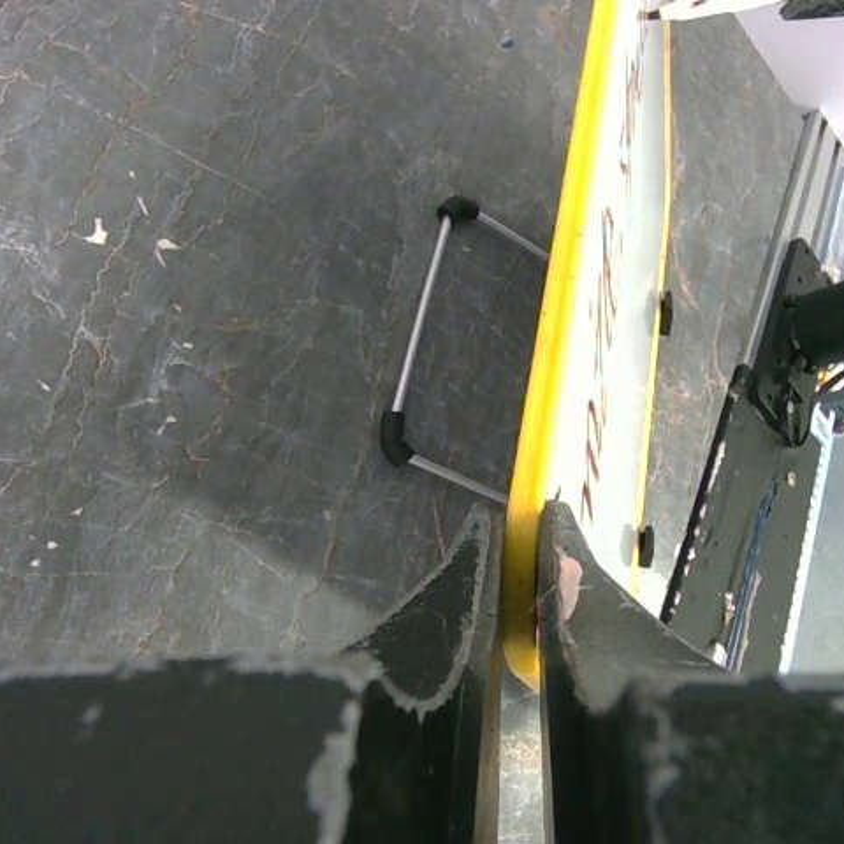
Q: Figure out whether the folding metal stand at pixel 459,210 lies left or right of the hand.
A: Left
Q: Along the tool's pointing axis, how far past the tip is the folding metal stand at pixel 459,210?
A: Around 269 millimeters
